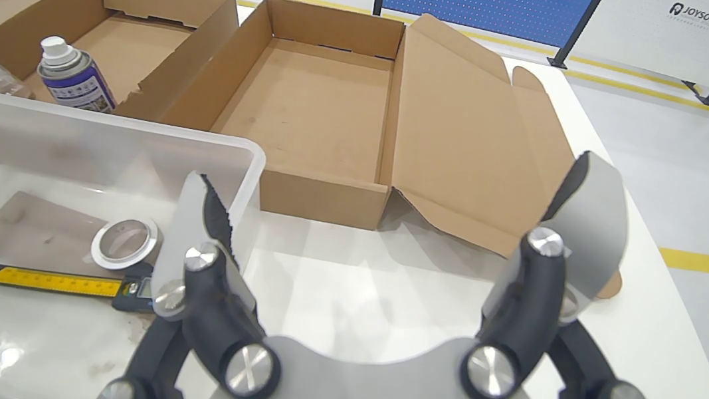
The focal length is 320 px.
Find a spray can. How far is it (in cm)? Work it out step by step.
Pixel: (71, 76)
Opposite edges: (48, 91), (96, 65)
Size in the image = √((96 − 48)² + (91 − 65)²) = 55 px
Real size ≈ 4.4 cm
Depth = focal length × real size / size in the image = 320 × 4.4 / 55 = 25.6 cm
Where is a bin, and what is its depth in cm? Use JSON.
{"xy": [246, 159], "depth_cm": 23.9}
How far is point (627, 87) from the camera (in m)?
2.347
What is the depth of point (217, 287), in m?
0.073
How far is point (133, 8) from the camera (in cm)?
46.6
